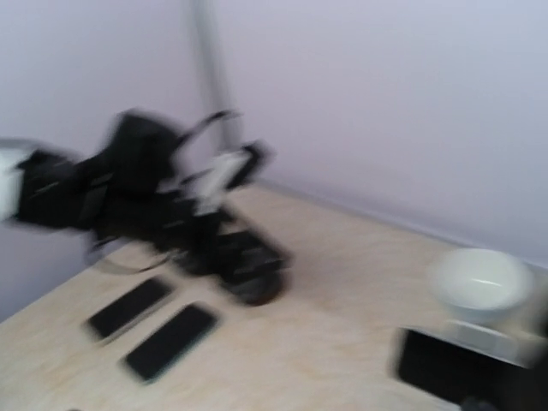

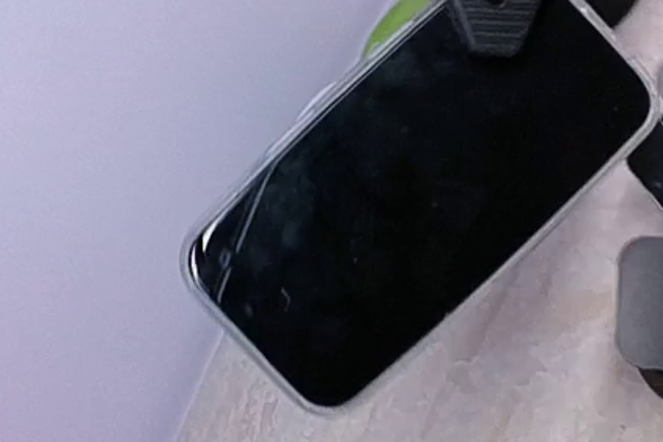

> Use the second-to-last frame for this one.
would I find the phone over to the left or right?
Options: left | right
left
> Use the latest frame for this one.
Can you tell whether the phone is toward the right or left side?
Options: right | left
right
